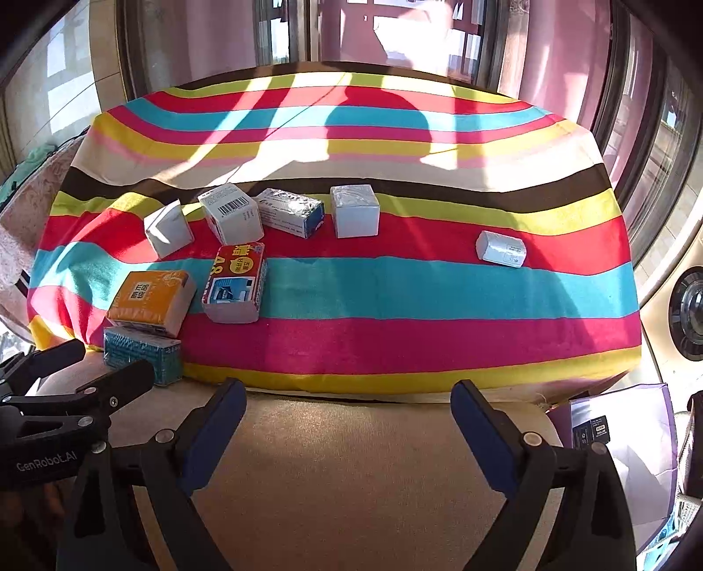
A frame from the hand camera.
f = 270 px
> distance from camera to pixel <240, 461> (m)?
0.113 m
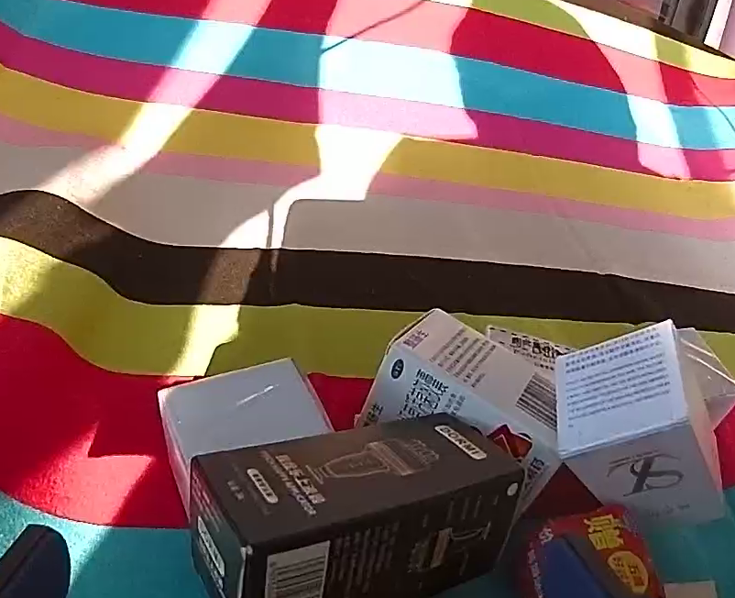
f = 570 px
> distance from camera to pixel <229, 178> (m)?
0.320 m
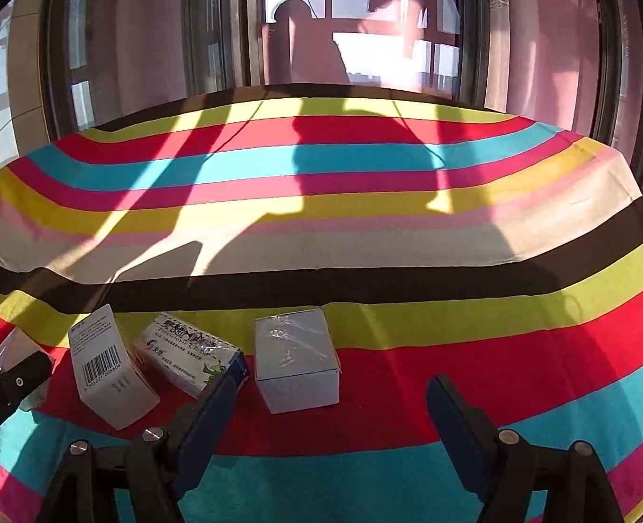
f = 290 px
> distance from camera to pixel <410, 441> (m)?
0.125 m
